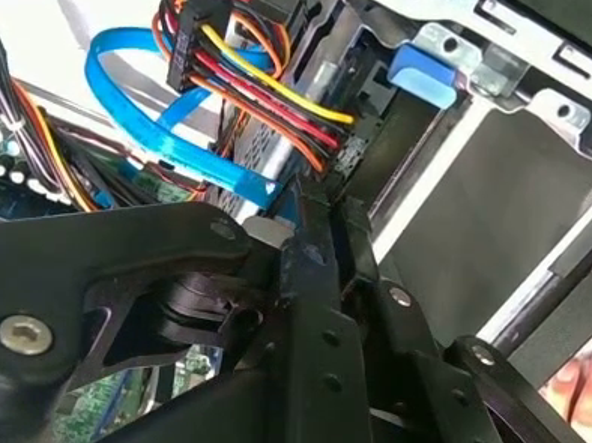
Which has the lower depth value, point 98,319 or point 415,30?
point 98,319
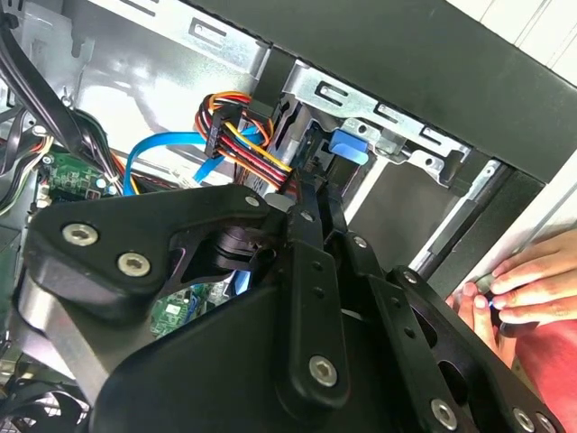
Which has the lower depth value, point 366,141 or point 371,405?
point 371,405
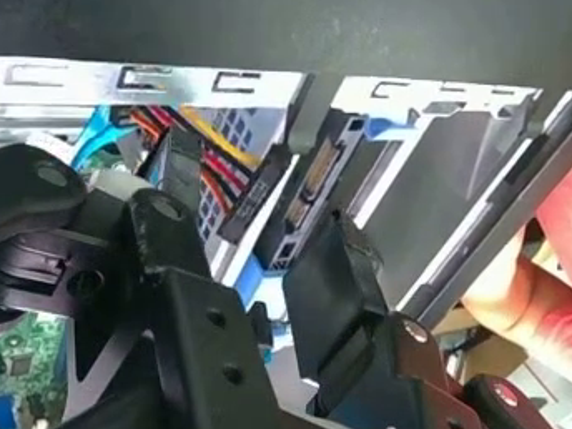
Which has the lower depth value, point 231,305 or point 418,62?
point 231,305
